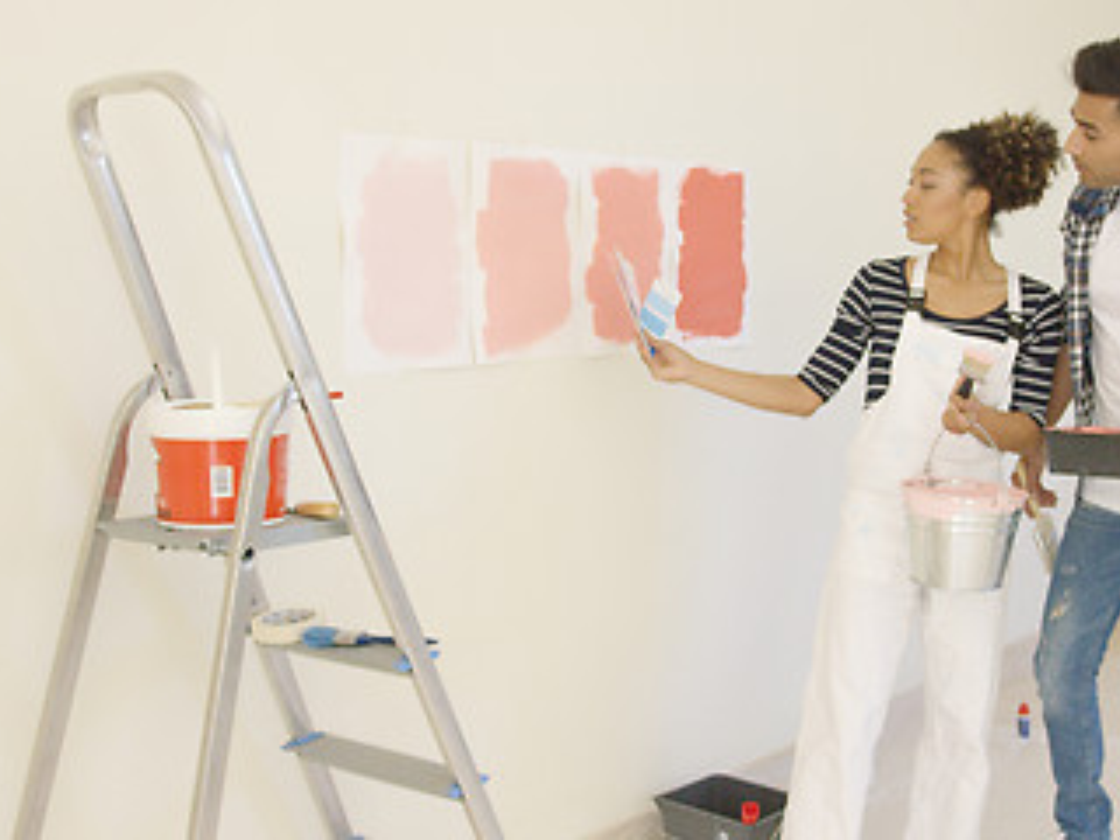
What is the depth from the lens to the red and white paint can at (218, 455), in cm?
185.3
